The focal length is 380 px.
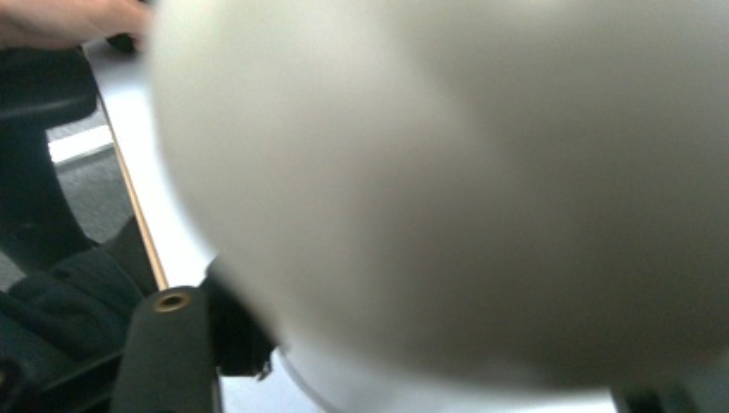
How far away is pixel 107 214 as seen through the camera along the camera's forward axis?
1.018m

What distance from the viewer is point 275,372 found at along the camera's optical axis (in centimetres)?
17.5

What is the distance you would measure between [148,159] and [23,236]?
23.3cm

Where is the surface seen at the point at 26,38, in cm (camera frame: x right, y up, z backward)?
(-22.9, 11.4, -25.3)

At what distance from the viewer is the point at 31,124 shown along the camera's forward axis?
0.273m

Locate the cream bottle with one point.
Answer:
(447, 188)

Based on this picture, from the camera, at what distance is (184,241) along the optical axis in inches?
8.31

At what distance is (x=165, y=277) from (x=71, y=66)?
0.209m

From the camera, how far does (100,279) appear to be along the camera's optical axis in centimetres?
26.6

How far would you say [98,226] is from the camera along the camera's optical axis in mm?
1000

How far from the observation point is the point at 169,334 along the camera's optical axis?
60 mm

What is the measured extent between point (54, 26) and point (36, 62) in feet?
0.194

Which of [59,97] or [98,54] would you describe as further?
[98,54]

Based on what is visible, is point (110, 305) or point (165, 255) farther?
point (110, 305)

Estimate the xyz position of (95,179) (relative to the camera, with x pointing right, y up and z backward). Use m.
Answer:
(-0.778, 0.076, -1.076)

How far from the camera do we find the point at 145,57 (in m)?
0.301

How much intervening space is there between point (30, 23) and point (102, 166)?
1027 millimetres

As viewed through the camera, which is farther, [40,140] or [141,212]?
[40,140]
